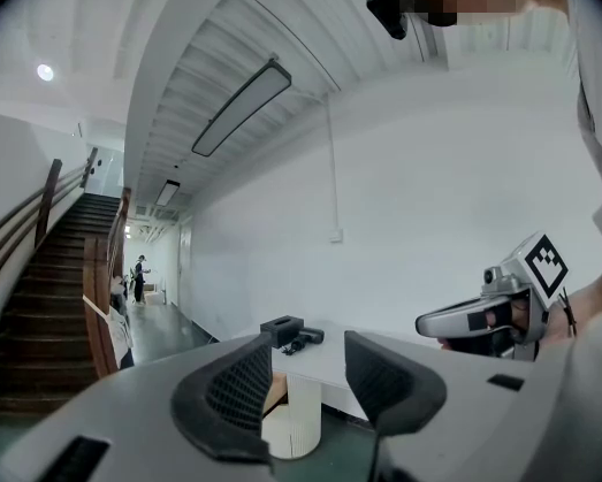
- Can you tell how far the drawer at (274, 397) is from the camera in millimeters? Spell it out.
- five hundred eighty-seven millimetres
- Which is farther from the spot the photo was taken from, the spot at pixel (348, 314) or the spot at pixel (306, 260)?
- the spot at pixel (306, 260)
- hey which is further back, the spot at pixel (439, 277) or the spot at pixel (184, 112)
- the spot at pixel (184, 112)
